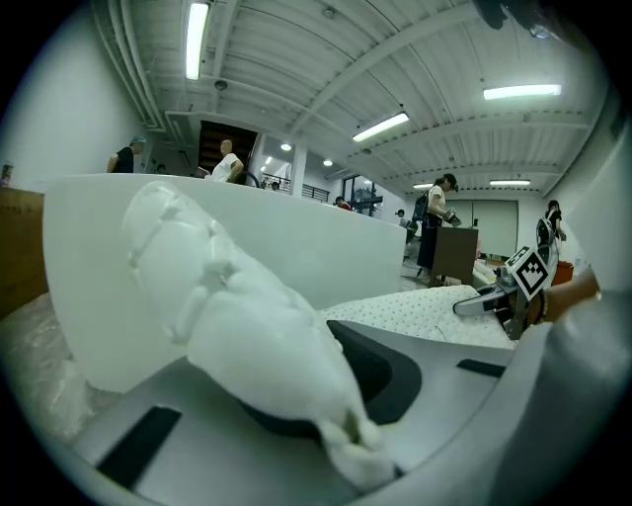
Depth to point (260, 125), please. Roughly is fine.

237 cm

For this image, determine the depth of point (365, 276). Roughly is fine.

57 cm

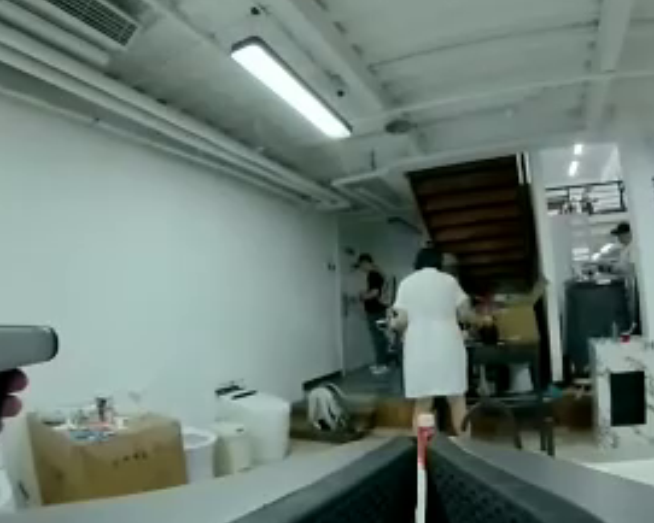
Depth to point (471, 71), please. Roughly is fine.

227 cm

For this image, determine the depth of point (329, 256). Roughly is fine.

478 cm

